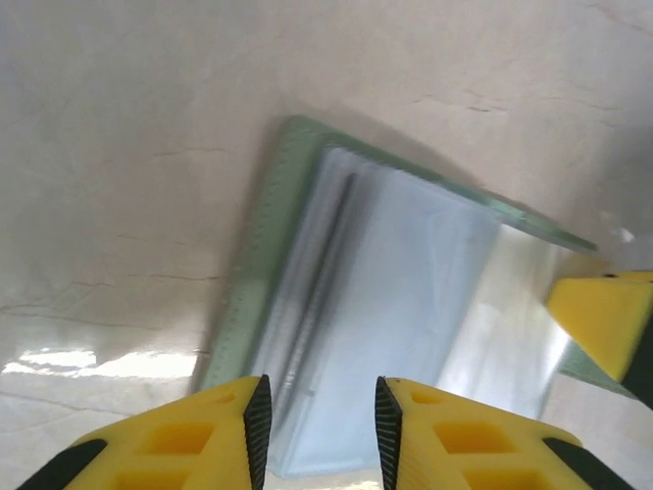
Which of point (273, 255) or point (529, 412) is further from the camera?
point (529, 412)

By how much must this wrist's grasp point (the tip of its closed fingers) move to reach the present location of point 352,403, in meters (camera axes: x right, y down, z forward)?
(0.010, 0.017, 0.039)

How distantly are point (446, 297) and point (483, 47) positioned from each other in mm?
83

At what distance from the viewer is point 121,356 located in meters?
0.11

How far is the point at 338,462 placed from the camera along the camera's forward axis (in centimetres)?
13.7

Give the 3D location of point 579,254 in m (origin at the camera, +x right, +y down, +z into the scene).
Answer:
(0.116, 0.004, 0.178)

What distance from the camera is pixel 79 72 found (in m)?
0.09

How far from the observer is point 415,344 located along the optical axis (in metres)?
0.14

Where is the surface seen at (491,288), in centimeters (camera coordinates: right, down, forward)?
(6.7, 1.7, 15.7)

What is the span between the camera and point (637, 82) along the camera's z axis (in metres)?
0.16

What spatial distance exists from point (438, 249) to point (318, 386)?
58mm

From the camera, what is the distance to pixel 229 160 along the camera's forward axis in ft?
0.34

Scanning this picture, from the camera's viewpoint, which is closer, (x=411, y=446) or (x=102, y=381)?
(x=411, y=446)

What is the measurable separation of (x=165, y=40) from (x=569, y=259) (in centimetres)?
17.7

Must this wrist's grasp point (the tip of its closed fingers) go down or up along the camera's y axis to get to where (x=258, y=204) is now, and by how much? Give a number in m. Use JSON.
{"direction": "up", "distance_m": 0.047}

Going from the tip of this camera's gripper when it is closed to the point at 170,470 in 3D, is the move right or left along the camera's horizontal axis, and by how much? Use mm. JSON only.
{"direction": "left", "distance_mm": 22}

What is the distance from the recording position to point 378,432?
0.299ft

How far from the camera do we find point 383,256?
0.12 metres

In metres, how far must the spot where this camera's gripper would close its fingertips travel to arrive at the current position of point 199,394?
0.03

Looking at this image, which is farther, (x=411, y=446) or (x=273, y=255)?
(x=273, y=255)

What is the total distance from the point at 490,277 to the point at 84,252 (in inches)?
5.38

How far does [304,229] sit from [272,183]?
0.054ft

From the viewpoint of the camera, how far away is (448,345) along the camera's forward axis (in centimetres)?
15.0

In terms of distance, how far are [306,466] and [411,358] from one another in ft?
0.16

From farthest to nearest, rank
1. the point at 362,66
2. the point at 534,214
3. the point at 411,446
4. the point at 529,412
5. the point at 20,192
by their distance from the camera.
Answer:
the point at 529,412
the point at 534,214
the point at 362,66
the point at 20,192
the point at 411,446

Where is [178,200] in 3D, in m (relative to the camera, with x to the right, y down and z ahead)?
(-0.036, -0.012, 0.101)

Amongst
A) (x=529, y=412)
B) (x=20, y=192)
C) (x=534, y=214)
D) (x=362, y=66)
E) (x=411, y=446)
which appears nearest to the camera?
(x=411, y=446)
